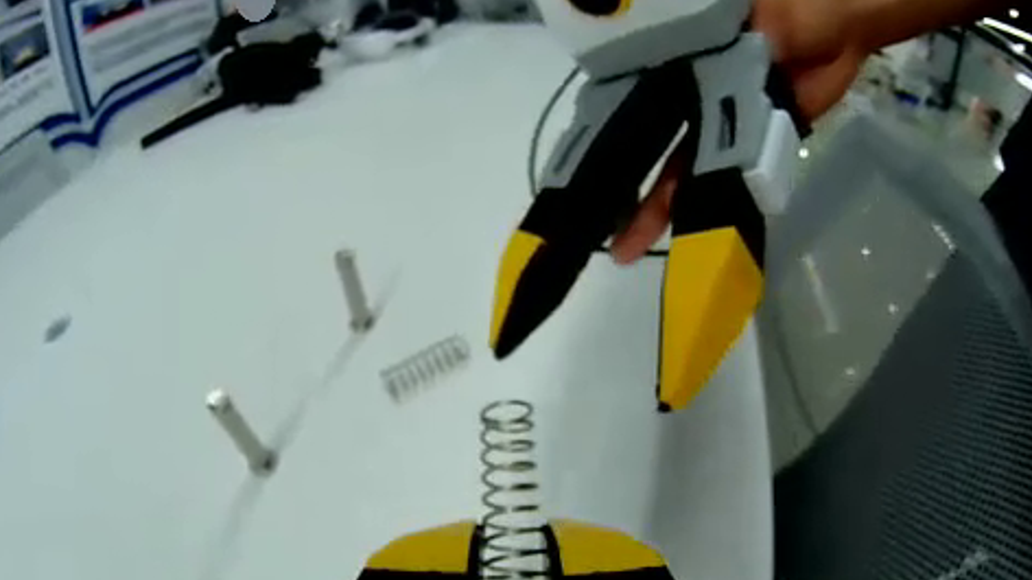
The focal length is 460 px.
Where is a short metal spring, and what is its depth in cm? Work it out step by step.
Pixel: (414, 373)
Edge pixels: (385, 389), (466, 346)
Size in pixels = √((466 - 385)² + (389 - 346)²) = 92 px
Physical size ≈ 5.5 cm
Depth = focal length × physical size / size in pixels = 460 × 5.5 / 92 = 27.5 cm
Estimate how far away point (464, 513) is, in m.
0.206
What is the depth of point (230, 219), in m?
0.427
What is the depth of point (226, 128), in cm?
68.7
